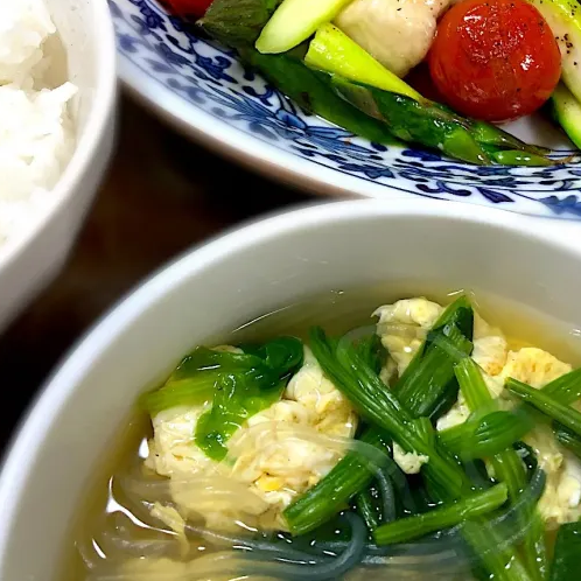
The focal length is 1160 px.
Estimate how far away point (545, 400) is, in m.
0.169
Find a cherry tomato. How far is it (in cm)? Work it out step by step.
Location: (494, 57)
Endpoints: (436, 30), (554, 85)
Apparent size = √((554 − 436)² + (85 − 30)²) = 130 px
Physical size ≈ 2.6 cm
Distance = focal length × physical size / apparent size = 1160 × 2.6 / 130 = 23.2 cm
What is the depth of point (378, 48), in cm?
23.3
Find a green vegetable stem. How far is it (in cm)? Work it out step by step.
Location: (355, 96)
Endpoints: (208, 12), (551, 162)
Apparent size = √((551 − 208)² + (162 − 12)²) = 374 px
Physical size ≈ 7.5 cm
Distance = focal length × physical size / apparent size = 1160 × 7.5 / 374 = 23.3 cm
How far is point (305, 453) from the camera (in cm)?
16.7
